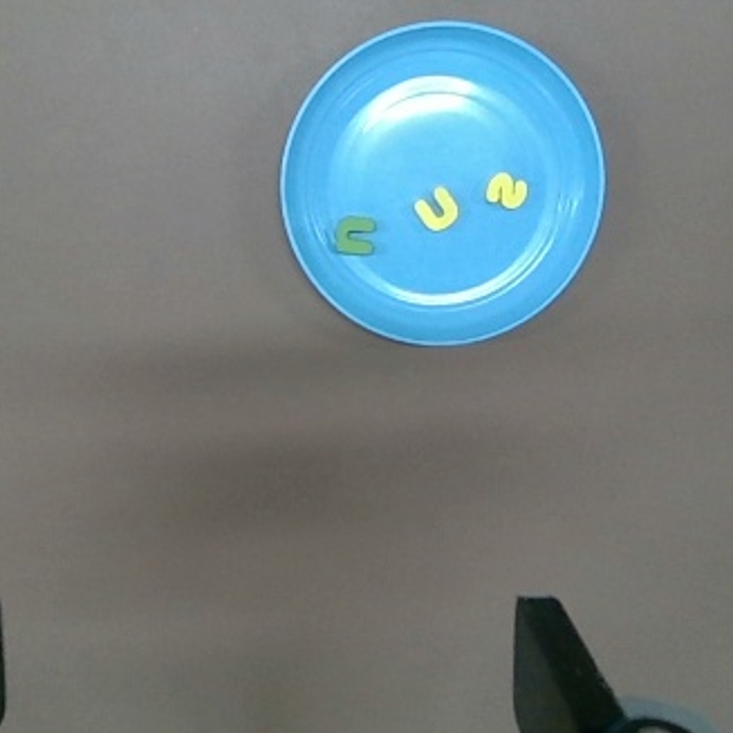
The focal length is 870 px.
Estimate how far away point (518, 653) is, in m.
0.15
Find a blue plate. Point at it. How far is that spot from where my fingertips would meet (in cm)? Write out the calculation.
Where the fingertips would meet: pixel (261, 616), depth ≈ 16.4 cm
Blue plate: pixel (440, 175), depth ≈ 54.6 cm
Ahead = object depth - fingertip depth = 54.6 - 16.4 = 38.2 cm
Right of the fingertips ≈ 8.8 cm
Down from the fingertips ≈ -13.2 cm
Straight-line distance = √(ahead² + right² + down²) = √(38.2² + 8.8² + (-13.2)²) = 41.4 cm
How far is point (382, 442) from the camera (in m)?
0.58
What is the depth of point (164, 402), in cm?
57.6
